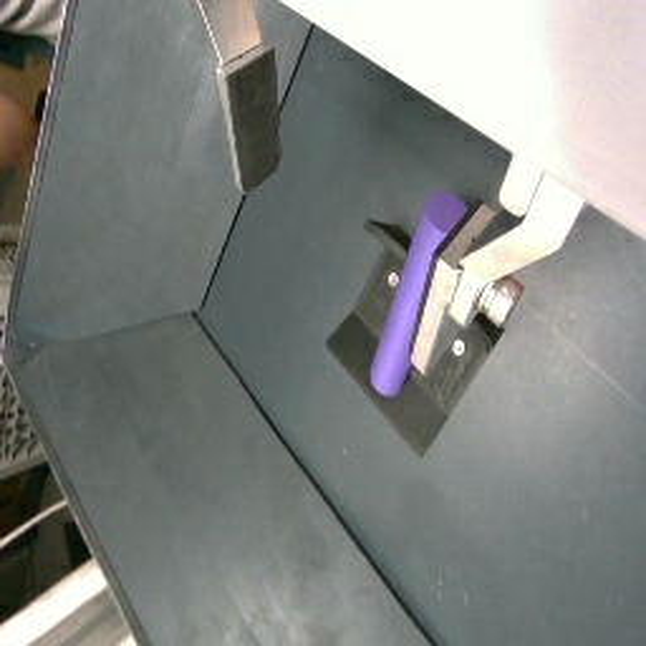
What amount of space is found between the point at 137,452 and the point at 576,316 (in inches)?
17.96

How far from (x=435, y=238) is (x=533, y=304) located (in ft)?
0.435

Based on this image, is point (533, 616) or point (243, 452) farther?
point (243, 452)

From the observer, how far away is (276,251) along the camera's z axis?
45.3 centimetres

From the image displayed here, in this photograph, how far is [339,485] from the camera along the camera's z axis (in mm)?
435

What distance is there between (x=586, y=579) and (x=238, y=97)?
1.243ft

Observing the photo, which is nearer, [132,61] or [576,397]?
[576,397]

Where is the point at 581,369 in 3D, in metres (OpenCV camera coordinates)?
(0.213, 0.028, 0.312)

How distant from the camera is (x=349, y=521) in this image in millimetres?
432

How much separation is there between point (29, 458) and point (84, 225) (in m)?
0.882

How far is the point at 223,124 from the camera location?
42.8cm

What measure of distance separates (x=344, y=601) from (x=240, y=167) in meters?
0.360

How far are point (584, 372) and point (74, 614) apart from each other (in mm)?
529

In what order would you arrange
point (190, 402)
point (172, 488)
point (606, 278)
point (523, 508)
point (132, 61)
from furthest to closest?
point (190, 402), point (172, 488), point (132, 61), point (523, 508), point (606, 278)

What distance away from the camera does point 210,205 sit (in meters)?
0.461

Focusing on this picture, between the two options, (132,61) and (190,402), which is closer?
(132,61)

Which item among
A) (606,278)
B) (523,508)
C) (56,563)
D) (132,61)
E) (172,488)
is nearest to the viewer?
(606,278)

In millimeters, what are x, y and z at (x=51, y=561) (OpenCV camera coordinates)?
(-1684, 1143, 2486)

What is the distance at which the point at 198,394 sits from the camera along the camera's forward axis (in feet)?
1.588

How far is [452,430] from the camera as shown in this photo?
367 millimetres

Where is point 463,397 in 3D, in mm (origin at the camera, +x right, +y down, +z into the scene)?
(135, 51, 361)

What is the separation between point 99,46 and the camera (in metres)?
0.388

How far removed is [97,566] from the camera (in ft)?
1.476
